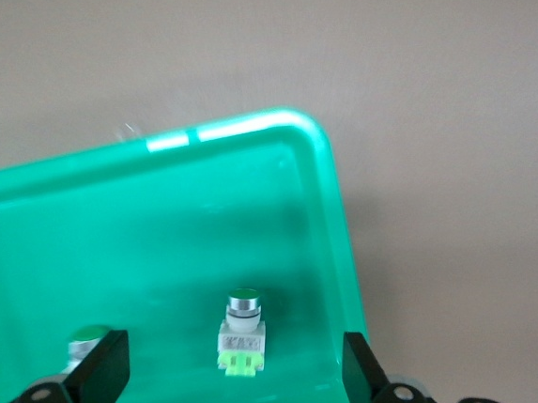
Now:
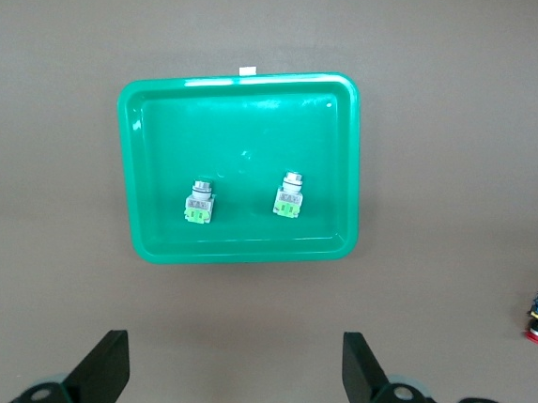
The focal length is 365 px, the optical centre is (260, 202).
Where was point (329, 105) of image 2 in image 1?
[281, 165]
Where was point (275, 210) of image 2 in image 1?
[221, 366]
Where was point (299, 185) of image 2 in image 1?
[255, 316]
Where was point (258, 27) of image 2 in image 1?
[135, 58]
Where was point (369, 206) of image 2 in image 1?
[385, 319]
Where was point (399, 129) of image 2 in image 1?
[409, 182]
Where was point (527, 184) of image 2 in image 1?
out of view
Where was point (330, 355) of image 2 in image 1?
out of view
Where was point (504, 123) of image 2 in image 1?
out of view
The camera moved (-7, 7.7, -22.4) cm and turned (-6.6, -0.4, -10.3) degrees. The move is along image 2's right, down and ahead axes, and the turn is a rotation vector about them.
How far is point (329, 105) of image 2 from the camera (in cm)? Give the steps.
In image 1: (281, 165)
Lens distortion: small
Corrected for the turn = (281, 165) rotated by (6.6, 0.4, 10.3) degrees = (294, 127)
Shift in x = 294 - 329 = -35 px
Pixels from centre = 294 - 260 = 34 px
Depth = (focal length * move right - pixels from centre * move ahead) / shift = (365 * (-7) - 34 * (-22.4)) / (-35) = (-2555 - (-761.6)) / (-35) = -1793.4 / (-35) = 51.2 cm
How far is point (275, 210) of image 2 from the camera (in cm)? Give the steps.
In image 1: (221, 366)
Lens distortion: small
Corrected for the turn = (221, 366) rotated by (6.6, 0.4, 10.3) degrees = (201, 309)
Shift in y = 309 - 210 = 99 px
Pixels from centre = 309 - 202 = 107 px
Depth = (focal length * move down - pixels from centre * move ahead) / shift = (365 * 7.7 - 107 * (-22.4)) / 99 = (2810.5 - (-2396.8)) / 99 = 5207.3 / 99 = 52.6 cm
